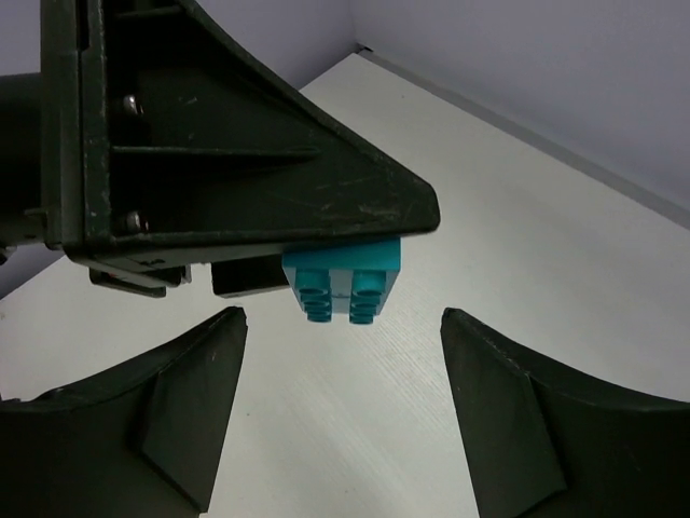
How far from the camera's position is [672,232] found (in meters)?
0.44

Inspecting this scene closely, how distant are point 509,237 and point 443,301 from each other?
109mm

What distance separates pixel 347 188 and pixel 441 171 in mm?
470

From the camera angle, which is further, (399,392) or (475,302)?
(475,302)

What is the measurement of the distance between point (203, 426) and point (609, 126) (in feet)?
1.78

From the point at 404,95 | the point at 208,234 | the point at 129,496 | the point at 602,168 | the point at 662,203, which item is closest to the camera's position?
the point at 129,496

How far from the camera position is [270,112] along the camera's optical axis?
108 millimetres

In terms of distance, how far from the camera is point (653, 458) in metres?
0.05

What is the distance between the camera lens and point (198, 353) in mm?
106

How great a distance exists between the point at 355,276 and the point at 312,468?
1.103 feet

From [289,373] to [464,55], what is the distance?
0.49m

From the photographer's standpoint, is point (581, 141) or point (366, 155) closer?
point (366, 155)

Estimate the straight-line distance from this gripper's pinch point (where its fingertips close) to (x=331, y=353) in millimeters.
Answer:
308

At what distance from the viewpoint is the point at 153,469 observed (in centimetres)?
8.2

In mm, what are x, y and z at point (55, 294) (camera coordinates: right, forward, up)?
(-390, 574, -50)

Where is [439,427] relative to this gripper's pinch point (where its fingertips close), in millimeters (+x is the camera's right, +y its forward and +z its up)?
(90, 238, -135)

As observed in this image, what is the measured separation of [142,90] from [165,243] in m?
0.04

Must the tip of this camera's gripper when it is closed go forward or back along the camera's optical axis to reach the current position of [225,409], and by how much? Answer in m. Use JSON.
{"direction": "back", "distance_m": 0.019}

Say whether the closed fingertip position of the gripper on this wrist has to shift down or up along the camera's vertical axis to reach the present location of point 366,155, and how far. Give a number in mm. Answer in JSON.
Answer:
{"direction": "up", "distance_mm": 46}

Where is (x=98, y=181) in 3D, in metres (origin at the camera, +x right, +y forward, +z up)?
(-0.052, 0.090, 0.016)

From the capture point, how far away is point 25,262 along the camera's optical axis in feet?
2.00

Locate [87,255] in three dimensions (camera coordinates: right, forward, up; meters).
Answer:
(-0.054, 0.090, 0.000)

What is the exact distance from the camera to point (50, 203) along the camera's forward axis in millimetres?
99

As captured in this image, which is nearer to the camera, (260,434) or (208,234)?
(208,234)

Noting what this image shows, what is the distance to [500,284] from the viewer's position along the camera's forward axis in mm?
449

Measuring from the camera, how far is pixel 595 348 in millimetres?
396

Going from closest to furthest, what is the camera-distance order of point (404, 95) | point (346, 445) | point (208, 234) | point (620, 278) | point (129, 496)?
point (129, 496)
point (208, 234)
point (346, 445)
point (620, 278)
point (404, 95)
